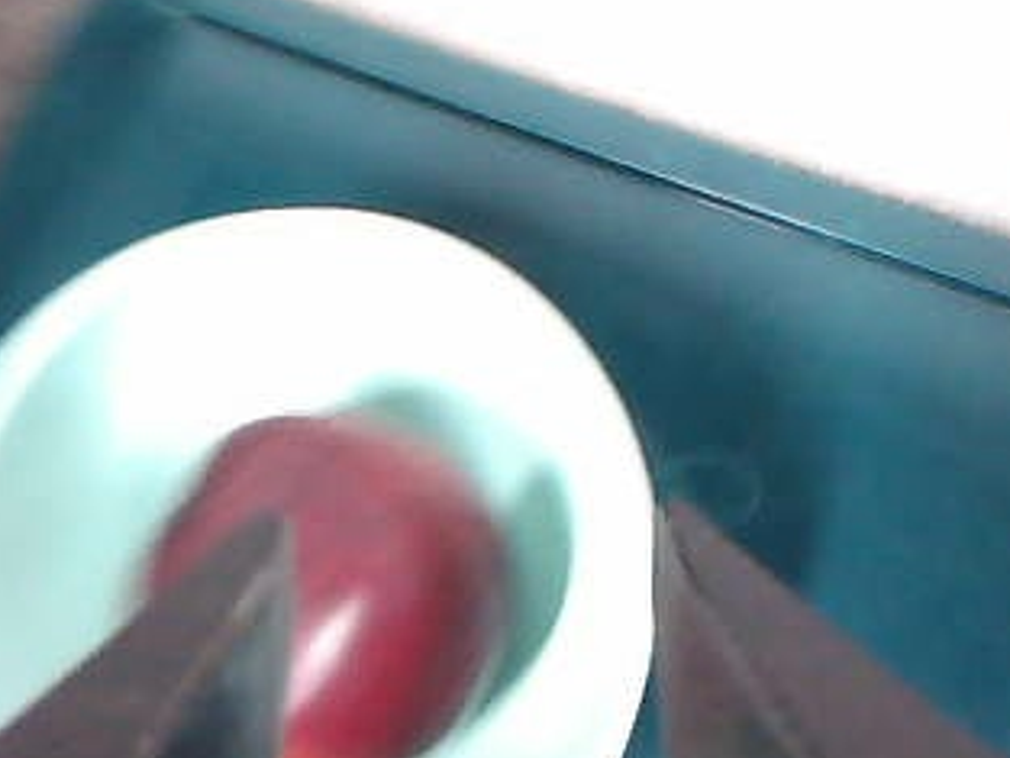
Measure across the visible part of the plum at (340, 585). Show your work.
True span ≈ 5.8 cm
Edges: (238, 430), (438, 734)
Apparent span = sqrt((438 - 238)^2 + (734 - 430)^2) = 364 px
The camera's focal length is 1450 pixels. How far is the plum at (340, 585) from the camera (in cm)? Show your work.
Depth = focal length * true span / apparent span = 1450 * 5.8 / 364 = 23.1 cm
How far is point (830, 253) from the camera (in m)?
0.276
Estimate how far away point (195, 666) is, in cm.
9.4
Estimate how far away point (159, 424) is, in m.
0.274
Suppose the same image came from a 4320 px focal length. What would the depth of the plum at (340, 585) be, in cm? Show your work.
Depth = focal length * true span / apparent span = 4320 * 5.8 / 364 = 68.8 cm
